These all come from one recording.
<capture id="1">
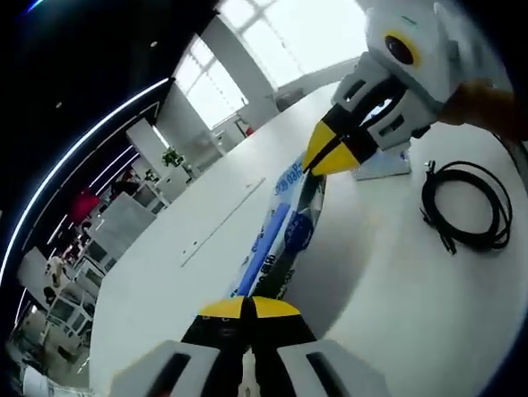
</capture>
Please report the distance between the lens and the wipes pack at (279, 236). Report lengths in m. 0.131 m
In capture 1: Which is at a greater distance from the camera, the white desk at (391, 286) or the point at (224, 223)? The point at (224, 223)
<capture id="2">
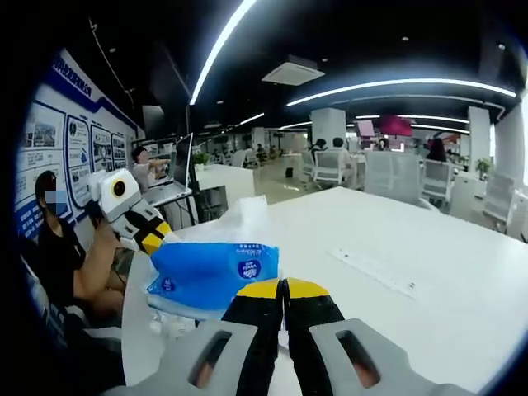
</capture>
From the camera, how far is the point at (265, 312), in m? 0.069 m
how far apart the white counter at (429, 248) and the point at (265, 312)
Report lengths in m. 0.573 m
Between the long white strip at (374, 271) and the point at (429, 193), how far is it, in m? 2.491 m
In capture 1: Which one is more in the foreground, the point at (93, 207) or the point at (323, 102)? The point at (323, 102)
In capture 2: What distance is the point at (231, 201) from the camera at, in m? 2.154 m
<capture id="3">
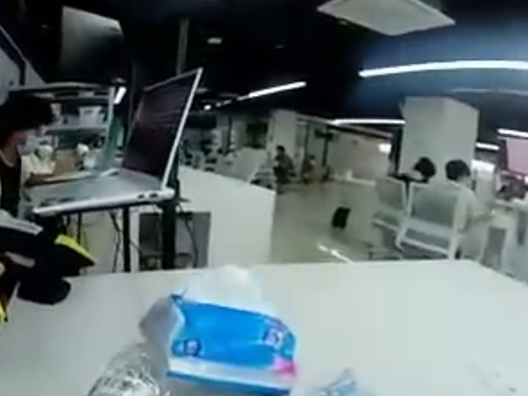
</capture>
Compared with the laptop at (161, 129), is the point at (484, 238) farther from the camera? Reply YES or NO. YES
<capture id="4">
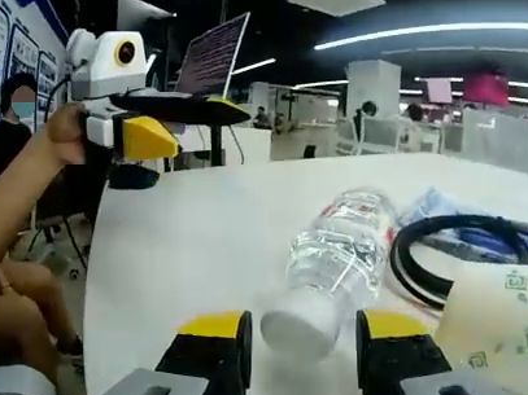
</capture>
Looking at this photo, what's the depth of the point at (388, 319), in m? 0.091 m
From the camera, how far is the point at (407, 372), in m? 0.060 m
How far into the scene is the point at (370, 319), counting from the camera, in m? 0.094 m
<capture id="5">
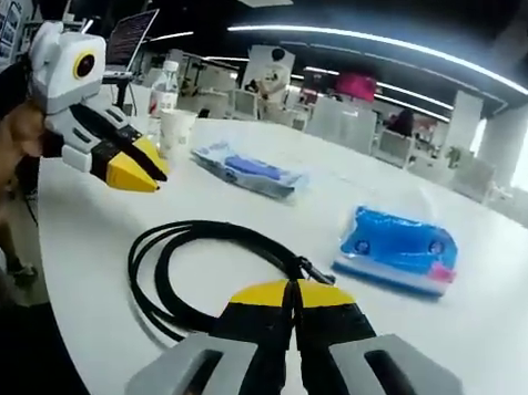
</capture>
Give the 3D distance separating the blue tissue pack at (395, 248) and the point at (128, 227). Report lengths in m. 0.275 m
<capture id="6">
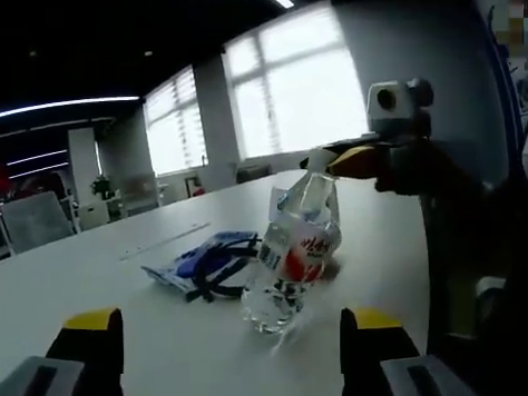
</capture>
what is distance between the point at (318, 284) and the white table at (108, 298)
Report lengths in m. 0.323 m
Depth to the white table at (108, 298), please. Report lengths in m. 0.292 m
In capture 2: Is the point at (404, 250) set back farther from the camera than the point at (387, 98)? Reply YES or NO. NO
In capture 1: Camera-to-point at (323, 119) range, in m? 0.152 m
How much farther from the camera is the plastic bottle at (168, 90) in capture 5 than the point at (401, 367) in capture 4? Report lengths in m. 0.342 m
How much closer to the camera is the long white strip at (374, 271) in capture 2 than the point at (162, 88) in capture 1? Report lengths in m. 3.751 m
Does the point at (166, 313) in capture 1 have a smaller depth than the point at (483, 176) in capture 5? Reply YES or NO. YES
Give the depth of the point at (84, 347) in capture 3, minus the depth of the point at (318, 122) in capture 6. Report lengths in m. -2.136 m
